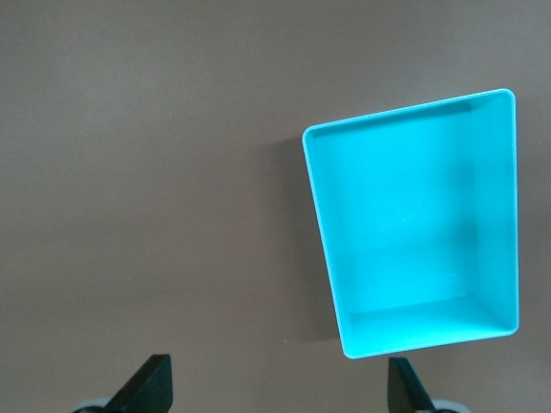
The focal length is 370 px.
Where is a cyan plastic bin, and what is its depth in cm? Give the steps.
Pixel: (414, 191)
Edge pixels: (406, 108), (450, 342)
Apparent size = sqrt((450 - 406)^2 + (342 - 108)^2) = 238 px
True size: about 32.4 cm
Distance = focal length * true size / apparent size = 370 * 32.4 / 238 = 50.4 cm
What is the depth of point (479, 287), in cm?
57.2
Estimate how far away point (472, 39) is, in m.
0.479
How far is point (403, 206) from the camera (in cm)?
54.8
